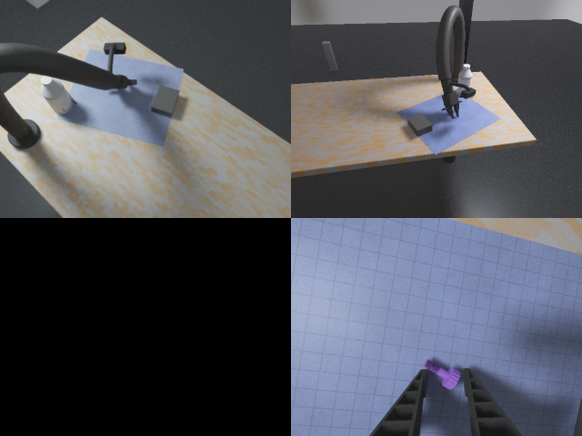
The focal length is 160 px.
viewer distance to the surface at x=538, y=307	0.124 metres
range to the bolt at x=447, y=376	0.110 metres
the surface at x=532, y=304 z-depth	0.123 metres
